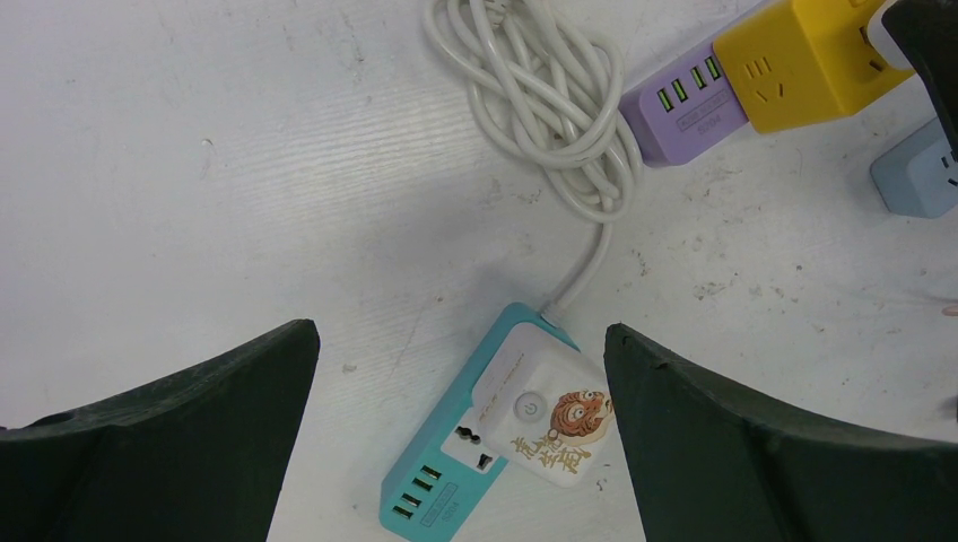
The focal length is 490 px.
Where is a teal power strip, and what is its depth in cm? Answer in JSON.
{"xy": [434, 486], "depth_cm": 29.5}
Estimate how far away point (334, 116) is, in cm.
27.7
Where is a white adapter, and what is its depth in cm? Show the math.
Position in the image: (540, 392)
Opposite edges: (486, 370), (604, 444)
Span in pixels = √((604 − 486)² + (444 − 370)²) = 139 px
Actual span ≈ 6.9 cm
Depth = focal length × actual span / span in pixels = 490 × 6.9 / 139 = 24.3 cm
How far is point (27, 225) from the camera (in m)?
0.27
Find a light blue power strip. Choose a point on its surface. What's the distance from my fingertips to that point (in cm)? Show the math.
Where the fingertips would meet: at (459, 332), depth ≈ 14.9 cm
Light blue power strip: at (916, 172), depth ≈ 29.1 cm
Forward = object depth − fingertip depth = 29.1 − 14.9 = 14.2 cm
Right of the fingertips ≈ 27.1 cm
Down from the fingertips ≈ -8.0 cm
Straight-line distance = √(forward² + right² + down²) = √(14.2² + 27.1² + (-8.0)²) = 31.6 cm
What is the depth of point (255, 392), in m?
0.11
